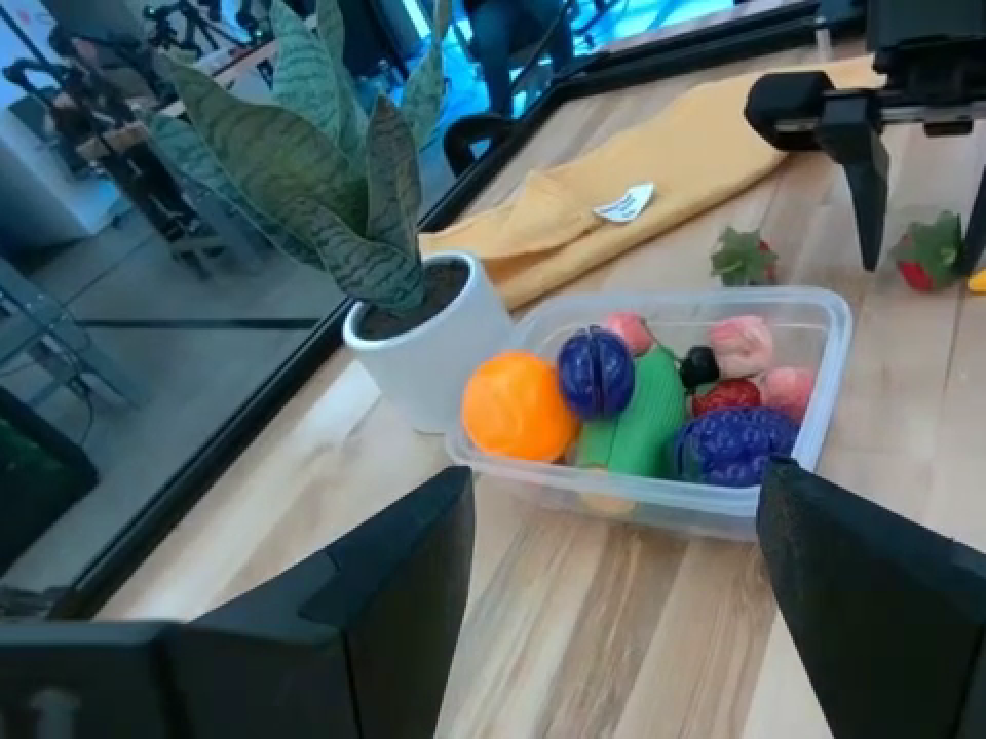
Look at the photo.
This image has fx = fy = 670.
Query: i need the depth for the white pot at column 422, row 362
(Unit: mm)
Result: 381 mm
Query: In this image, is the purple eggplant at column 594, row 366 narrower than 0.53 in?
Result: no
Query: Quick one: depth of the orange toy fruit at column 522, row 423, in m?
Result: 0.296 m
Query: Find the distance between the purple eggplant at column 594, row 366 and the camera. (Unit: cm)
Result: 27.9 cm
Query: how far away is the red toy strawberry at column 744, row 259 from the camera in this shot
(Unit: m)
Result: 0.388 m
